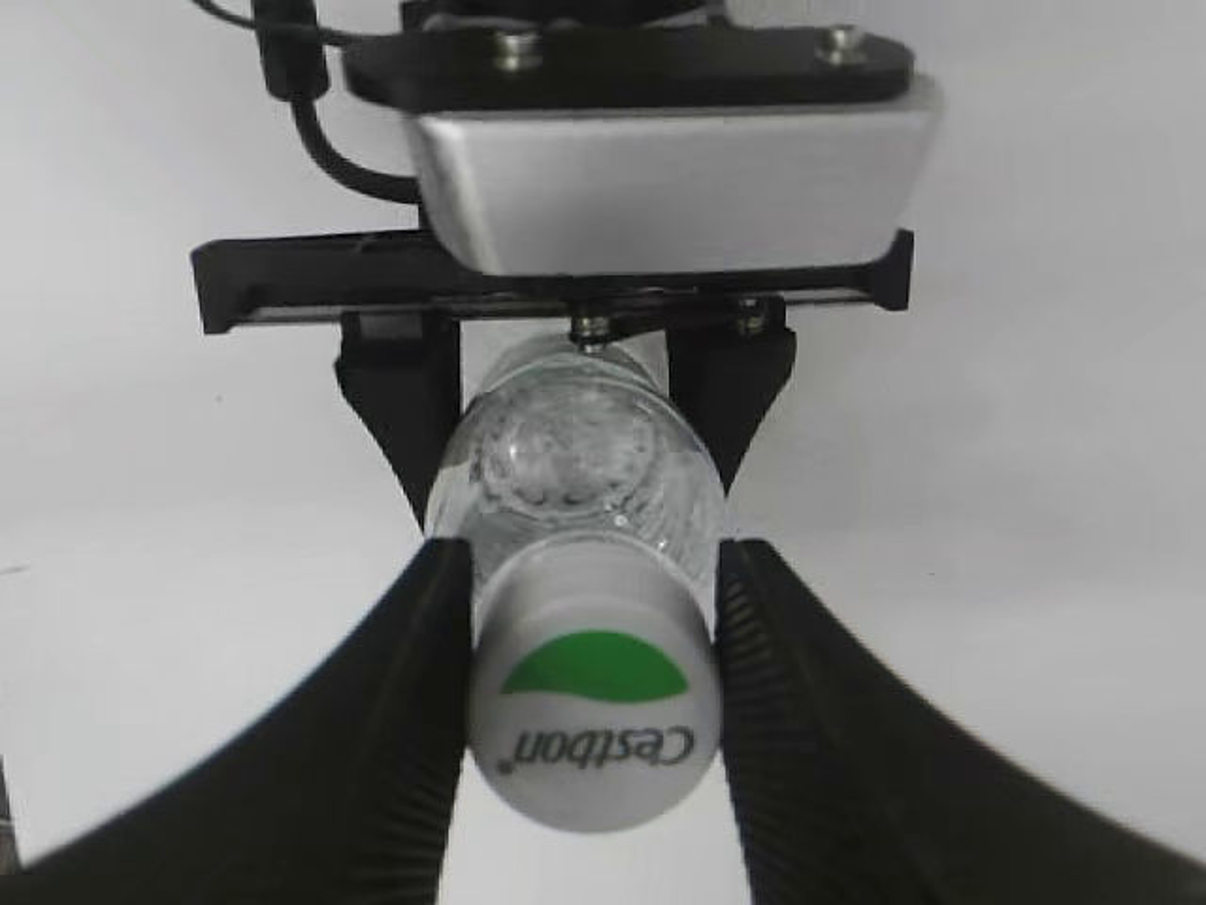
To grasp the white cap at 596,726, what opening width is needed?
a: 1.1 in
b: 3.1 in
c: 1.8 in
a: 1.1 in
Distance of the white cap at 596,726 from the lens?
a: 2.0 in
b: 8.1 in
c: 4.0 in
c: 4.0 in
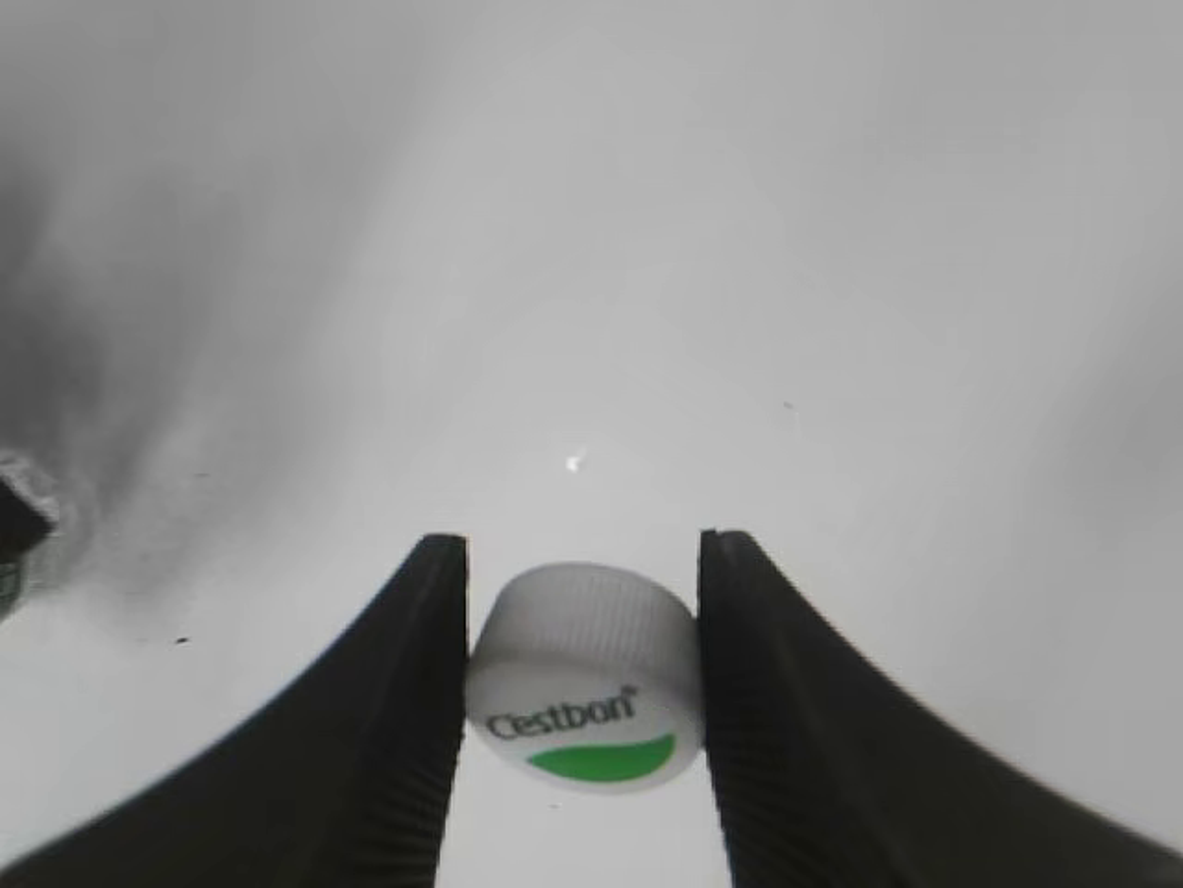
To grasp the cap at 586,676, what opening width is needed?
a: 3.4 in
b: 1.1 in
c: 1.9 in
b: 1.1 in
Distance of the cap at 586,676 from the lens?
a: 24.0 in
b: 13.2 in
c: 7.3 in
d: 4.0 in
d: 4.0 in
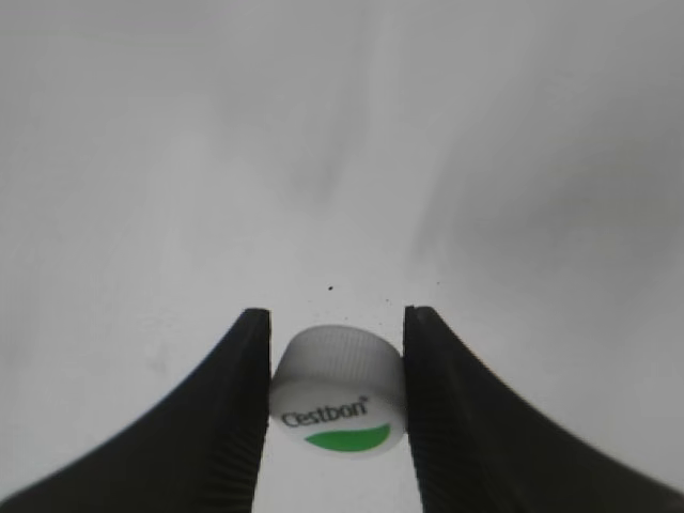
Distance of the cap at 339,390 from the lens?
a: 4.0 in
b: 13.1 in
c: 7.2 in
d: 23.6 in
a: 4.0 in
